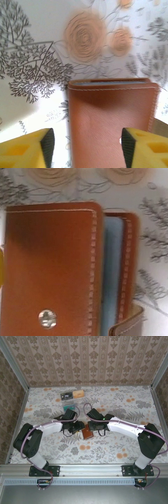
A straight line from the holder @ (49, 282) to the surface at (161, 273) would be 2.3 inches long.
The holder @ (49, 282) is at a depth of 6.1 inches.
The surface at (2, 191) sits 7.6 inches from the camera.
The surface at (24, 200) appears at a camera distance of 7.5 inches.
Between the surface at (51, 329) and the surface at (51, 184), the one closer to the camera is the surface at (51, 329).
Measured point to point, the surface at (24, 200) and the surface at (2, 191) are 0.6 inches apart.
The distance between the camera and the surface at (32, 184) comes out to 7.4 inches.
